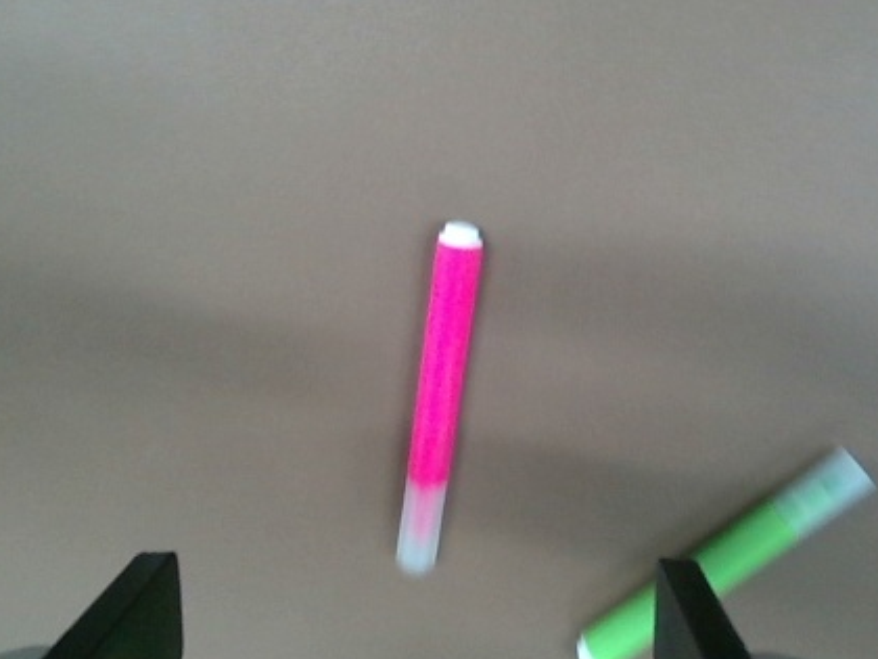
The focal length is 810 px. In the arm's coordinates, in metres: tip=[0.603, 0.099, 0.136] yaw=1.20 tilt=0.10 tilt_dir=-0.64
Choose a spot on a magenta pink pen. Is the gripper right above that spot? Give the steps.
Magenta pink pen: at (458, 258)
Where the gripper would land: (454, 378)
Gap right in the picture: about 0.002 m
Gap up in the picture: about 0.044 m
Picture right, in the arm's axes = (cos(yaw), sin(yaw)) = (cos(1.20), sin(1.20)) = (0.362, 0.932)
Picture up, in the arm's axes = (-sin(yaw), cos(yaw)) = (-0.932, 0.362)
Move = gap right * picture right + gap up * picture up = 0.002 * (0.362, 0.932) + 0.044 * (-0.932, 0.362) = (-0.040, 0.018) m
Target = tip + move = (0.603, 0.099) + (-0.040, 0.018) = (0.563, 0.117) m
Distance to move = sqrt((-0.040)^2 + 0.018^2) = 0.044 m
Lined up (within 0.02 m)? 0.044 >= 0.02, so no
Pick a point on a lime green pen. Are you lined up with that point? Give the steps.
Lime green pen: at (764, 532)
Where the gripper would land: (454, 378)
Gap right in the picture: about 0.114 m
Gap up in the picture: about -0.062 m
Picture right, in the arm's axes = (cos(yaw), sin(yaw)) = (cos(1.20), sin(1.20)) = (0.362, 0.932)
Picture up, in the arm's axes = (-sin(yaw), cos(yaw)) = (-0.932, 0.362)
Move = gap right * picture right + gap up * picture up = 0.114 * (0.362, 0.932) + (-0.062) * (-0.932, 0.362) = (0.099, 0.084) m
Target = tip + move = (0.603, 0.099) + (0.099, 0.084) = (0.702, 0.183) m
Distance to move = sqrt(0.099^2 + 0.084^2) = 0.130 m
Lined up (within 0.02 m)? 0.130 >= 0.02, so no
